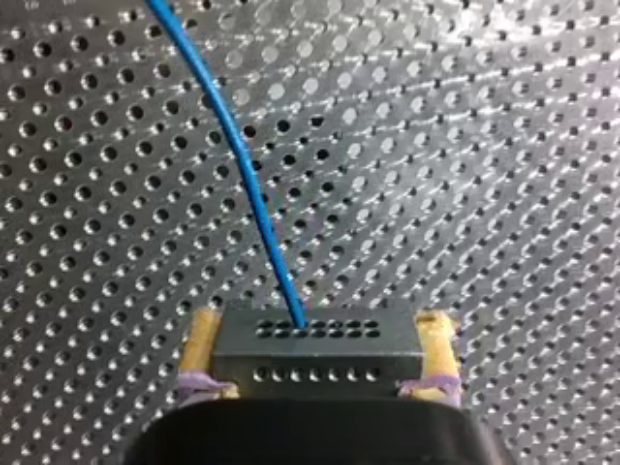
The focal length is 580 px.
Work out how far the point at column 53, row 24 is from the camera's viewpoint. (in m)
around 0.31 m
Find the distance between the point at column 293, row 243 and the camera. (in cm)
around 36 cm
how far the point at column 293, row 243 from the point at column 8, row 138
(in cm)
around 17 cm
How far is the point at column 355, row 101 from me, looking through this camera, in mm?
around 336 mm
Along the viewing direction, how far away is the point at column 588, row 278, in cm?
around 38 cm
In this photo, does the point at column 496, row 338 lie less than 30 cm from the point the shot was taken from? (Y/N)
N
